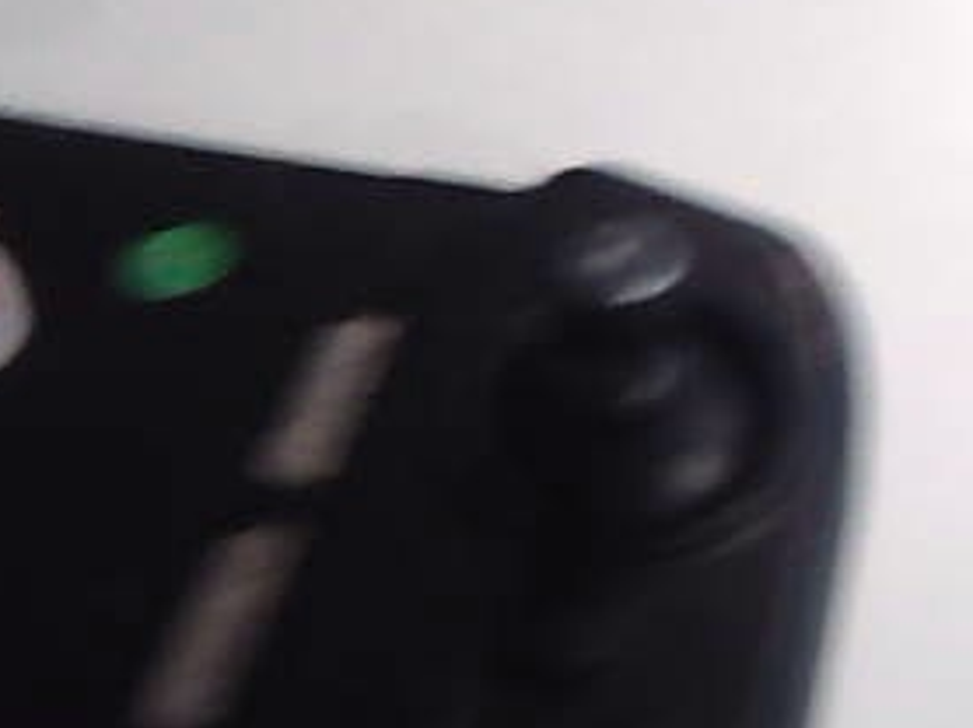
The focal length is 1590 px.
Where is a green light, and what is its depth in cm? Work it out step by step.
Position in the image: (176, 260)
Endpoints: (118, 276), (240, 245)
Span in the image = √((240 - 118)² + (276 - 245)²) = 126 px
Real span ≈ 1.3 cm
Distance = focal length × real span / span in the image = 1590 × 1.3 / 126 = 16.4 cm
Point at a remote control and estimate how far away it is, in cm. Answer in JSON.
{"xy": [285, 565], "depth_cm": 14.4}
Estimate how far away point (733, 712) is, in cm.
12.2
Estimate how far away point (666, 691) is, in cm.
12.3
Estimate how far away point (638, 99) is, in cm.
21.9
